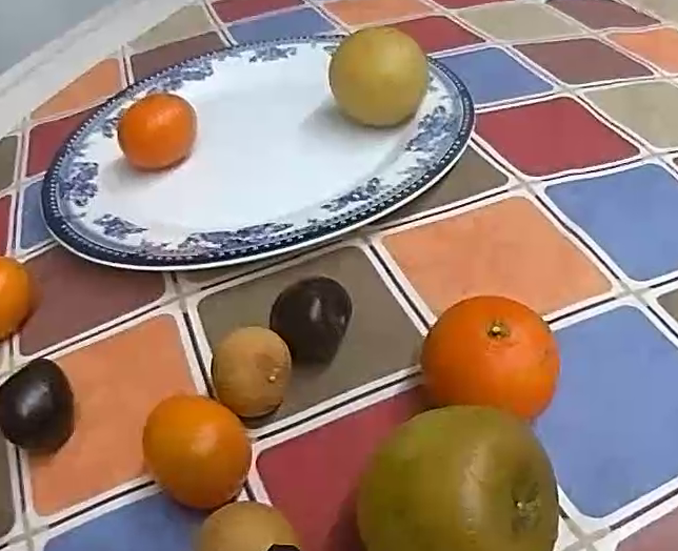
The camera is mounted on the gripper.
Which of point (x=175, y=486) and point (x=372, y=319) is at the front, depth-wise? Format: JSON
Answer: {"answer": "point (x=175, y=486)"}
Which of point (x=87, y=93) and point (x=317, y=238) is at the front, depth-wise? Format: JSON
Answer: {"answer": "point (x=317, y=238)"}
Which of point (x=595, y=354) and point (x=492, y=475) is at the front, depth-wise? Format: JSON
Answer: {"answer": "point (x=492, y=475)"}
